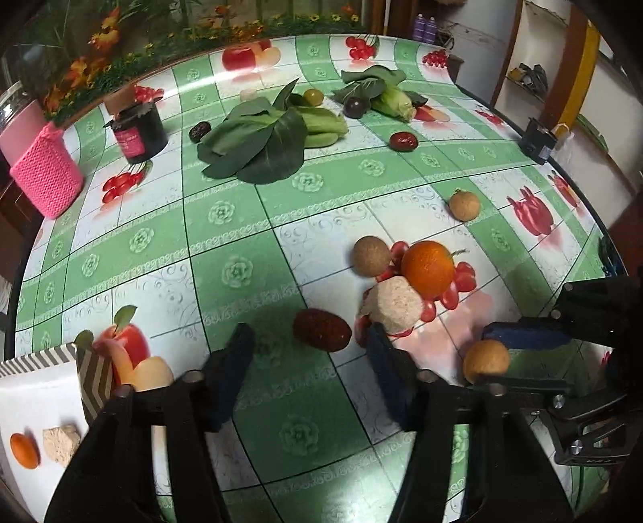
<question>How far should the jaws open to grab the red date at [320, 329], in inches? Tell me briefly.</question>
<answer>Measured across, the red date at [320, 329] comes to 0.7 inches.</answer>
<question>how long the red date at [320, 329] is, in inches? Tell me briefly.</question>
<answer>The real-world length of the red date at [320, 329] comes to approximately 1.1 inches.</answer>
